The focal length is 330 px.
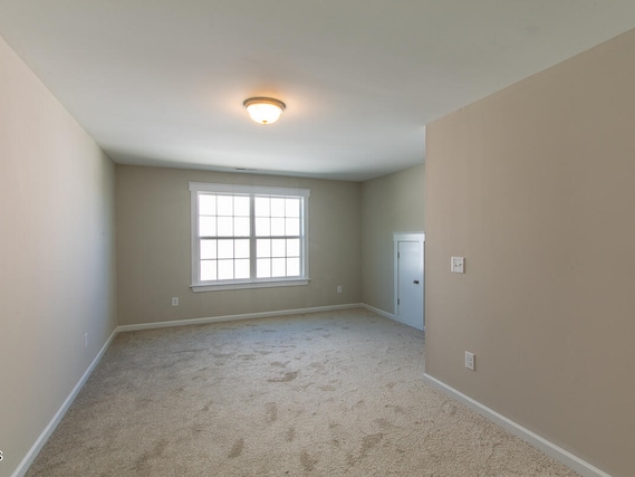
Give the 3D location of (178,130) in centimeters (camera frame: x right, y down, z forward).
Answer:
(-137, -107, 332)

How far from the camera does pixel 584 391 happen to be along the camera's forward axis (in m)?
1.87

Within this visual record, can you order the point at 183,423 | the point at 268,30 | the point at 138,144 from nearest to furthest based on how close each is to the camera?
the point at 268,30
the point at 183,423
the point at 138,144

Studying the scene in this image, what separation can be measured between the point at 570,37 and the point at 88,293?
4223mm

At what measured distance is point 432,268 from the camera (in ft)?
9.77

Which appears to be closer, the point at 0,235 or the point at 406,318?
the point at 0,235

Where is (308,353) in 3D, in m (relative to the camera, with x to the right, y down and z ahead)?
(-0.10, 1.33, 3.88)

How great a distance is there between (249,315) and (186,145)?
2.86m

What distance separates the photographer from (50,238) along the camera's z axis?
2.40 metres

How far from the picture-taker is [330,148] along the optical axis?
3.98m

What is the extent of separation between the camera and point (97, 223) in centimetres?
374

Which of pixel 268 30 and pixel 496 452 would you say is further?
pixel 496 452

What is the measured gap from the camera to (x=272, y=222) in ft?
19.0

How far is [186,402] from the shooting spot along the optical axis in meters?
2.76

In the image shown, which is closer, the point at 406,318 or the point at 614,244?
the point at 614,244

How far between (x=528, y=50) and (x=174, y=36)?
75.9 inches

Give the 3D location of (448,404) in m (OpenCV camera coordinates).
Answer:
(1.05, 1.34, 2.67)

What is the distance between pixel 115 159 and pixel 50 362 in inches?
118

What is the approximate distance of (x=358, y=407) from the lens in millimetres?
2642

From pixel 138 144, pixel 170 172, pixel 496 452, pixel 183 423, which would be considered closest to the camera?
pixel 496 452

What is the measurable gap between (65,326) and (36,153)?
132cm

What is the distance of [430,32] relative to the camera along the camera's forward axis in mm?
1709

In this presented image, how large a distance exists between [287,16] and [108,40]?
987mm
